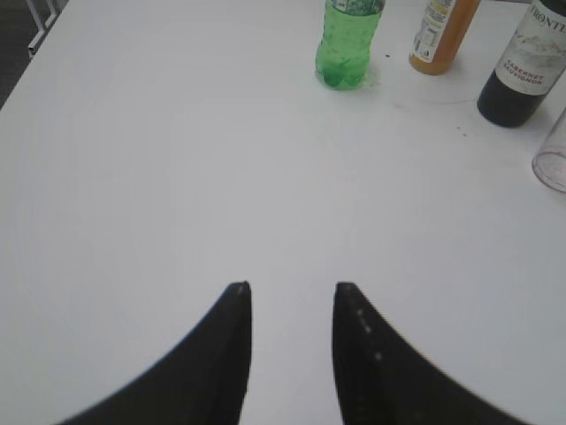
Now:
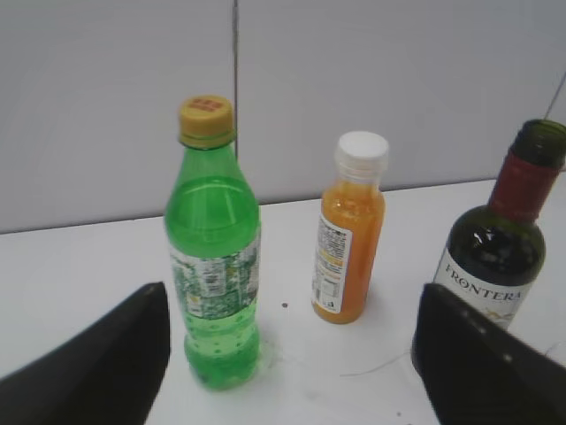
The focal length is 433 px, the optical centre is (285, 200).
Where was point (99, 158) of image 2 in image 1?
out of view
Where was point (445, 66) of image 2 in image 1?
out of view
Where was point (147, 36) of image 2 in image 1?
out of view
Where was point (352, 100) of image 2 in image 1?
out of view
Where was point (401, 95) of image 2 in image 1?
out of view
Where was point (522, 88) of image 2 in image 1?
out of view
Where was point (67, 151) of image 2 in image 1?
out of view
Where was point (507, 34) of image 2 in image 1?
out of view
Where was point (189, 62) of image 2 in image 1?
out of view
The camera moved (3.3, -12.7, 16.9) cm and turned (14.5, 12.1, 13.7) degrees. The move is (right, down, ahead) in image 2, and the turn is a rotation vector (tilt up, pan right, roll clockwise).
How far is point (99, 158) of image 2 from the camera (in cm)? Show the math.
Match in image 1: out of view, so can't triangulate
Estimated depth ≈ 47.3 cm
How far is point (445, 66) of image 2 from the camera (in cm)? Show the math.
Match in image 1: out of view, so can't triangulate
Estimated depth ≈ 50.5 cm
